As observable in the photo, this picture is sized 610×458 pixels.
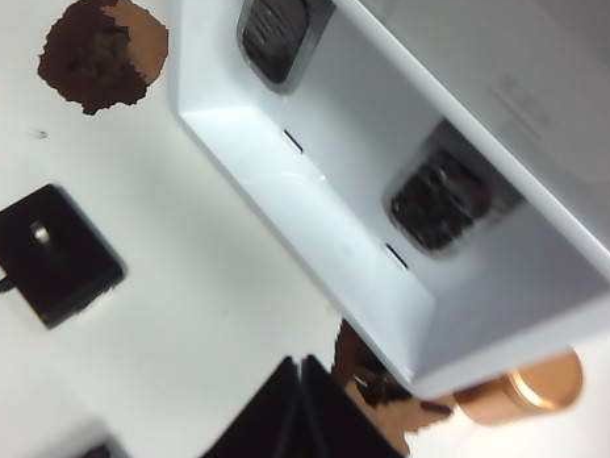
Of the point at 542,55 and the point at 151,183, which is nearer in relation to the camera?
the point at 542,55

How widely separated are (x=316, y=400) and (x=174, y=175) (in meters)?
0.31

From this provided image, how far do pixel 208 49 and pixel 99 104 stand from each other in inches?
3.67

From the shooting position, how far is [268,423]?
77 mm

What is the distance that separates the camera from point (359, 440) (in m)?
0.07

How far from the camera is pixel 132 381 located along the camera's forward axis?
0.33 metres

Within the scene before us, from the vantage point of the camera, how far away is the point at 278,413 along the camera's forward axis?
8.0 cm

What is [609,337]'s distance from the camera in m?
0.42

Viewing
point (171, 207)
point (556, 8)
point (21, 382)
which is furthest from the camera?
point (171, 207)

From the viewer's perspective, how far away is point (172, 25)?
0.31 meters

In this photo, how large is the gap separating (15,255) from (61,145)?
0.265 feet

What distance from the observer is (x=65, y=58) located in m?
0.39

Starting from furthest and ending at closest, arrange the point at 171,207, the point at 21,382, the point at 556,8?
the point at 171,207
the point at 21,382
the point at 556,8

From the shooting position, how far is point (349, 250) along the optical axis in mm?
369

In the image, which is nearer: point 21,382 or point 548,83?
point 548,83

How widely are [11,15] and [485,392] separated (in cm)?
38.1

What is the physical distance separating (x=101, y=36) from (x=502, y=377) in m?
0.33

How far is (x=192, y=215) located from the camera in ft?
1.21

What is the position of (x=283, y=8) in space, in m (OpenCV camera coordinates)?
(-0.009, -0.091, 0.244)

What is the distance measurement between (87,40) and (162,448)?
26.4cm

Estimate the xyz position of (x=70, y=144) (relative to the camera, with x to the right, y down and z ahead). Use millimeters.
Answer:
(-145, -53, 366)

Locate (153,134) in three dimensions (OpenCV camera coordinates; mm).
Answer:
(-98, -61, 381)
